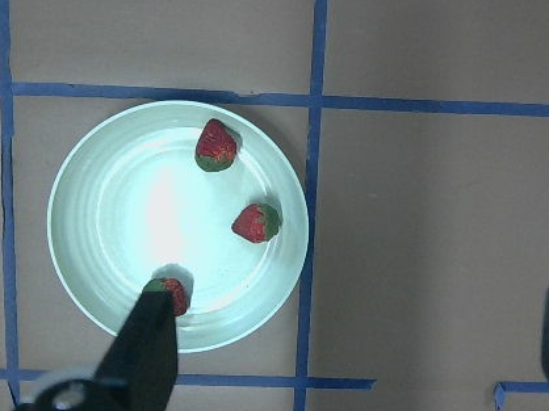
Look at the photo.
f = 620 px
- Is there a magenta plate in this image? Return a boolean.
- False
- How far does the camera sit from the plate near x=134, y=229, in m? Write null for anything that's not in the picture.
- About 0.490 m.
- the depth at the point at x=188, y=47, in m?
- About 0.461 m.
- Kindly provide the distance between the point at x=330, y=279 and the point at x=502, y=83. Use m.
- About 0.206 m.
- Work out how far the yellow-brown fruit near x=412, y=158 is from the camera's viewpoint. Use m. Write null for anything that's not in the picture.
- null
